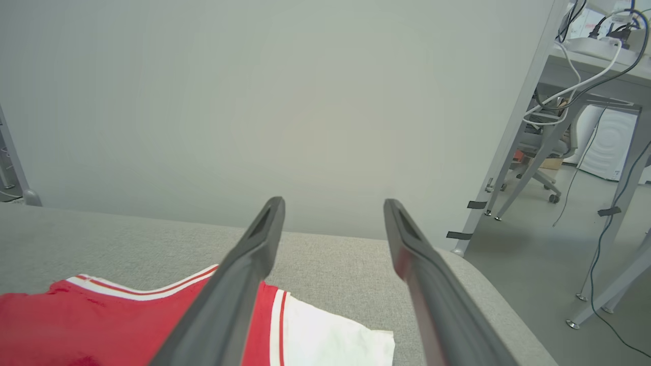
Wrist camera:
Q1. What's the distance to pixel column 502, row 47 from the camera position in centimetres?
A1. Close to 46.1 cm.

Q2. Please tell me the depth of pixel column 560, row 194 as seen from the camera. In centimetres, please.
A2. I'd estimate 204.7 cm.

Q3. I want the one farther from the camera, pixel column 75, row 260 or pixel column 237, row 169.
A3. Pixel column 237, row 169 is the more distant one.

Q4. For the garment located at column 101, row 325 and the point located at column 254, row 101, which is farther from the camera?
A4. Probably the point located at column 254, row 101.

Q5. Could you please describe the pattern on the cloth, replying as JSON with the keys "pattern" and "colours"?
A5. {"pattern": "striped bands", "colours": ["red", "white"]}

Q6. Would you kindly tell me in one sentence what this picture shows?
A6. A gripper's two fingers reach over a grey surface where a piece of fabric lies, with a pale panel behind it and an office chair and cables in the background.

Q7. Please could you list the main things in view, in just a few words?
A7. Gripper fingers, cloth, table, panel, cables, office chair

